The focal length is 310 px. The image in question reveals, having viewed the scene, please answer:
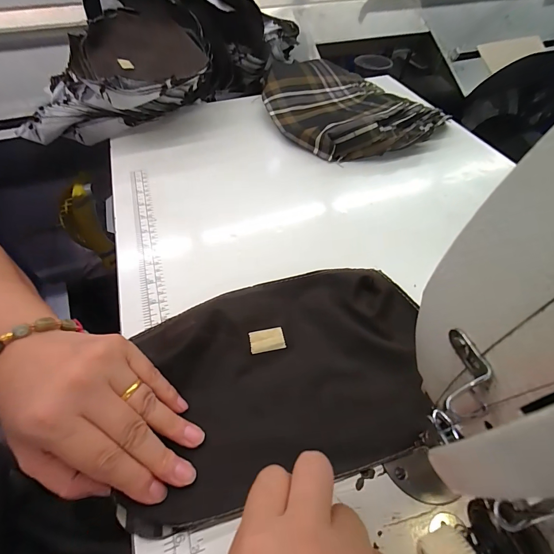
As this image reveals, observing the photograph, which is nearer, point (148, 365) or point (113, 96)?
point (148, 365)

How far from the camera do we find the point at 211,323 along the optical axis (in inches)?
10.38

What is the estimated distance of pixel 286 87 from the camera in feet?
1.634

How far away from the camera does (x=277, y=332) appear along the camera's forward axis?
26.8 cm

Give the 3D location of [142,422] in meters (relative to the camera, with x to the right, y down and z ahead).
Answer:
(-0.088, 0.095, 0.202)

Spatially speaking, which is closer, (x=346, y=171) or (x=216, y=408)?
(x=216, y=408)

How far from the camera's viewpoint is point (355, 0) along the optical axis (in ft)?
2.724

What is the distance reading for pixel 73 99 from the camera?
17.77 inches

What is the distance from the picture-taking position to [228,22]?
1.751 feet

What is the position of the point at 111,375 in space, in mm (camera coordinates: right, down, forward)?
(-107, 64, 200)

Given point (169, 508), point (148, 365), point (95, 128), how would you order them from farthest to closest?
point (95, 128)
point (148, 365)
point (169, 508)

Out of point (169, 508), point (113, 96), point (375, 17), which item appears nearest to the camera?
point (169, 508)

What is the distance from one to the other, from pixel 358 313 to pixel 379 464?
114mm

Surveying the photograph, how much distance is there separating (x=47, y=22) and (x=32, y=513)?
900 mm

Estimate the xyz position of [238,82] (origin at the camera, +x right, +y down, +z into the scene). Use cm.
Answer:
(-7.0, -35.6, 56.9)

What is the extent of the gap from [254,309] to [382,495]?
0.165 m

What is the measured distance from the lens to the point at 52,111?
438 mm

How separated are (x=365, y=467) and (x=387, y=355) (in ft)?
0.280

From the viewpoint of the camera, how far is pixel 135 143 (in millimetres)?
478

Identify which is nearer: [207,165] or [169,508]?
[169,508]

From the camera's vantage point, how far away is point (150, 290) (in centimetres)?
30.6

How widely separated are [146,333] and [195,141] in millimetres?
331

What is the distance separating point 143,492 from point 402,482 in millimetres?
167
